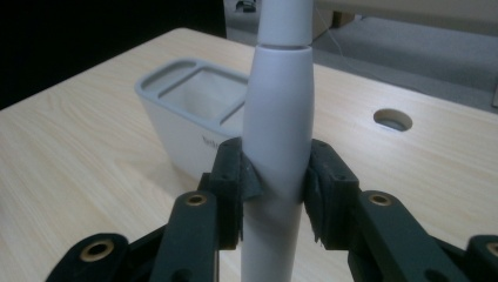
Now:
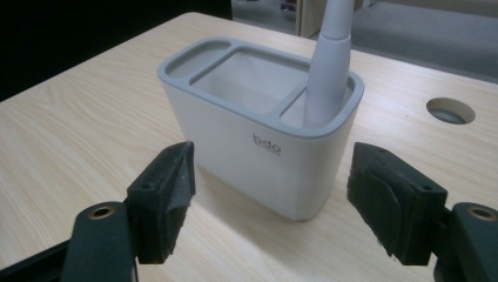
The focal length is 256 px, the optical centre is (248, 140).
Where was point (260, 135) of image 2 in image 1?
[207, 137]
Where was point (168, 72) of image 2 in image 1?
[144, 86]
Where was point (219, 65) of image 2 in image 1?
[185, 81]
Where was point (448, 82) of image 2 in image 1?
[396, 95]
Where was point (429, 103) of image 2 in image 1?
[377, 113]
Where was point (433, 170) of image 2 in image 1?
[369, 170]
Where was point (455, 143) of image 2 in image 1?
[391, 148]
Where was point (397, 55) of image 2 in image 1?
[385, 67]
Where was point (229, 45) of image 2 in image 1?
[195, 64]
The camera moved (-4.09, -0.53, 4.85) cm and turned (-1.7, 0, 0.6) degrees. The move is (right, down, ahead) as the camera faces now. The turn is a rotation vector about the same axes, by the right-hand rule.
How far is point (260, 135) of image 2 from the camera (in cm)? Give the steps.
Match in image 1: (207, 137)
Lens distortion: small
Corrected for the turn = (207, 137) rotated by (1.7, 0, -0.6) degrees = (207, 130)
Disparity in x = 207 - 260 = -53 px
Pixels from centre = 207 - 248 = -41 px
Depth = (focal length * move right - pixels from centre * move ahead) / disparity = (256 * (-4.09) - (-41) * 4.85) / (-53) = (-1047.04 - (-198.85)) / (-53) = -848.19 / (-53) = 16.0 cm
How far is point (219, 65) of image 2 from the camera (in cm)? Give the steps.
Match in image 1: (185, 81)
Lens distortion: small
Corrected for the turn = (185, 81) rotated by (1.7, 0, -0.6) degrees = (184, 74)
Disparity in x = 184 - 219 = -35 px
Pixels from centre = 184 - 248 = -64 px
Depth = (focal length * move right - pixels from centre * move ahead) / disparity = (256 * (-4.09) - (-64) * 4.85) / (-35) = (-1047.04 - (-310.4)) / (-35) = -736.64 / (-35) = 21.0 cm
